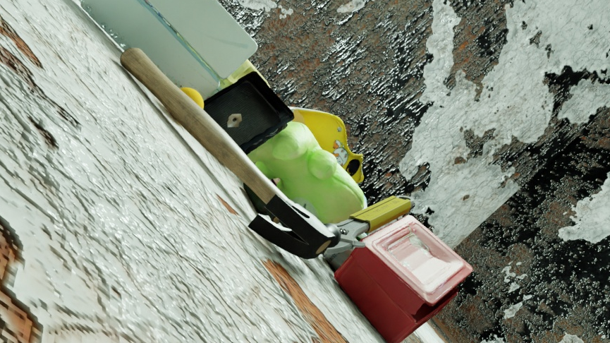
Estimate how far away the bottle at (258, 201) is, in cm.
73.7
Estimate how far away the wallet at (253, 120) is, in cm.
82.6
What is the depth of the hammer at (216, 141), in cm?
67.7
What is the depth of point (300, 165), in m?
0.862
